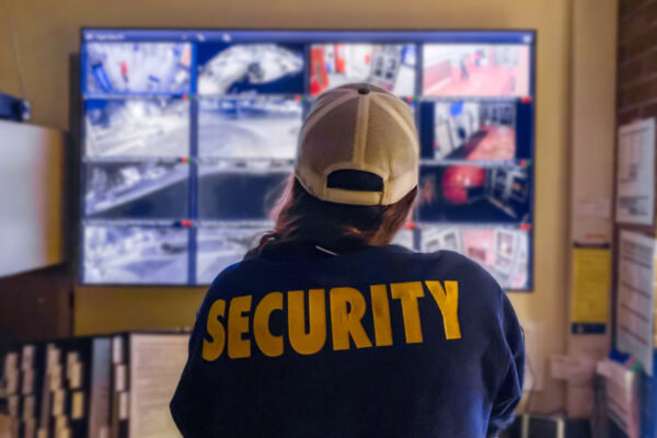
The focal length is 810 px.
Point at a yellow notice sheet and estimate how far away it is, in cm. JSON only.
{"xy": [590, 285], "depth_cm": 212.5}
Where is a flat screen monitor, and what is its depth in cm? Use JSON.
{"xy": [246, 127], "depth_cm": 206.7}
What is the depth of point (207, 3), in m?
2.151
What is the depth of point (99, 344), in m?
2.037
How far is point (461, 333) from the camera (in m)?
1.225
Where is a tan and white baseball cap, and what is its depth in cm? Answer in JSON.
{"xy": [358, 147], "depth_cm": 124.0}
